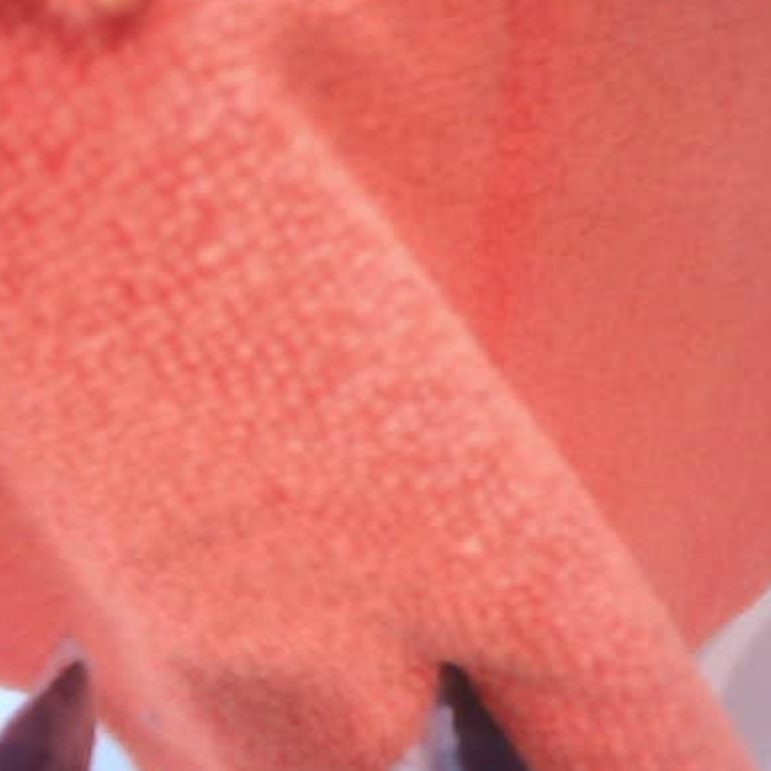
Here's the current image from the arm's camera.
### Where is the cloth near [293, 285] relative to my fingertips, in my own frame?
Right by 4 millimetres, up by 45 millimetres and forward by 7 millimetres

